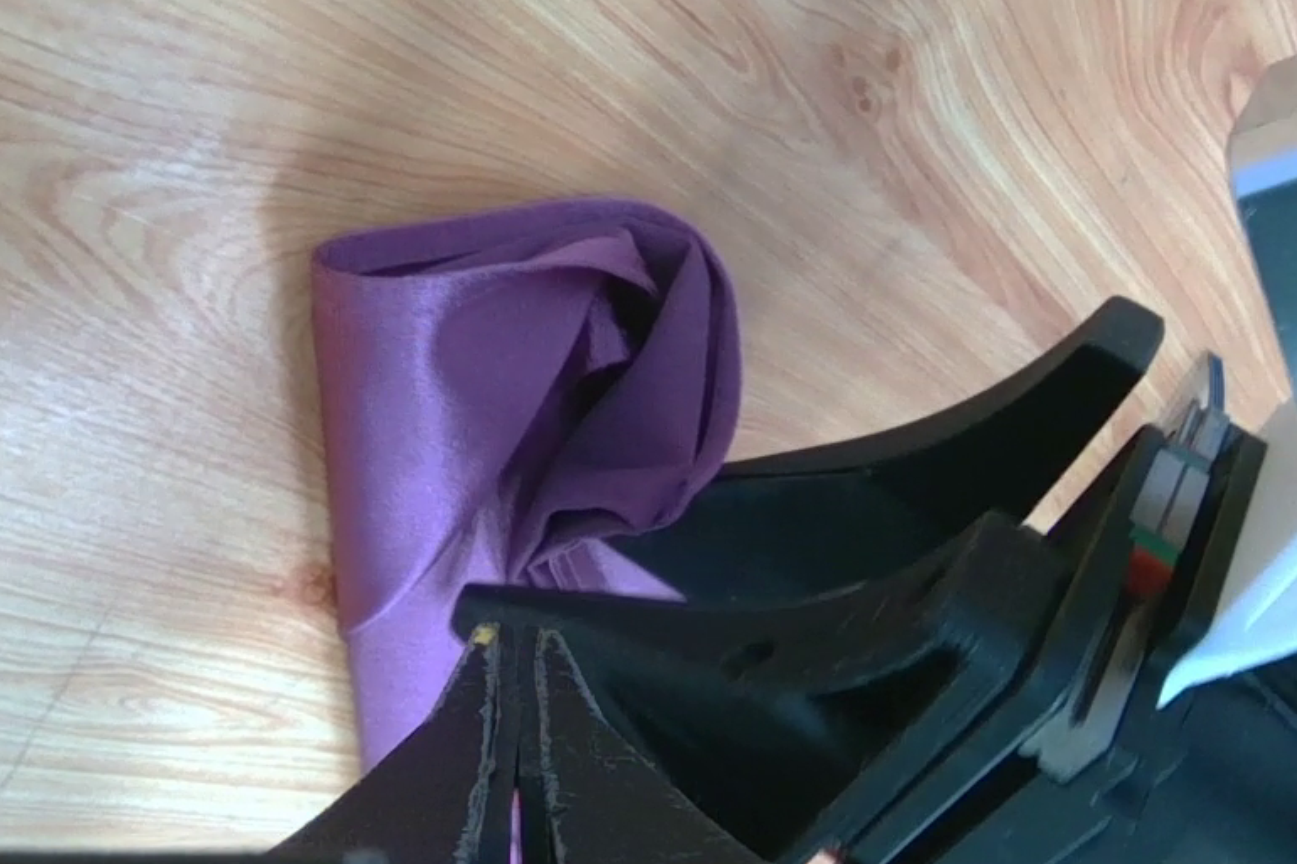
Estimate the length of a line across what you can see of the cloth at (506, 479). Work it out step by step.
Actual size ≈ 7.8 cm
Edges: (330, 496), (722, 459)
Apparent size = √((722 − 330)² + (496 − 459)²) = 394 px
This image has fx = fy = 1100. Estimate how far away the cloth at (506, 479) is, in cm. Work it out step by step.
Distance = focal length × actual size / apparent size = 1100 × 7.8 / 394 = 21.8 cm
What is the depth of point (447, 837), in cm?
7.9
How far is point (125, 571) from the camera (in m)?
0.207
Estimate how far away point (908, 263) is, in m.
0.292
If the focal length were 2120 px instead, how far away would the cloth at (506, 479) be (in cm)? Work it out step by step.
Distance = focal length × actual size / apparent size = 2120 × 7.8 / 394 = 42.0 cm
